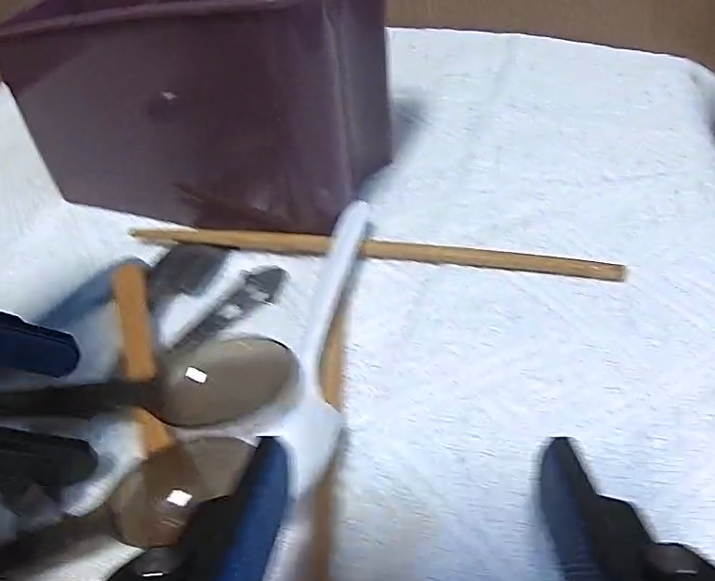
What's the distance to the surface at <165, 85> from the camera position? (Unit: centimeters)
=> Approximately 19.3 centimeters.
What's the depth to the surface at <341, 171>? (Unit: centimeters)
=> Approximately 21.3 centimeters.
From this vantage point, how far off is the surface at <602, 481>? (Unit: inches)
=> Approximately 5.7 inches.
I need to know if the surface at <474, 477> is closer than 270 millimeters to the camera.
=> Yes.
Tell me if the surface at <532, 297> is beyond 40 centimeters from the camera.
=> No.
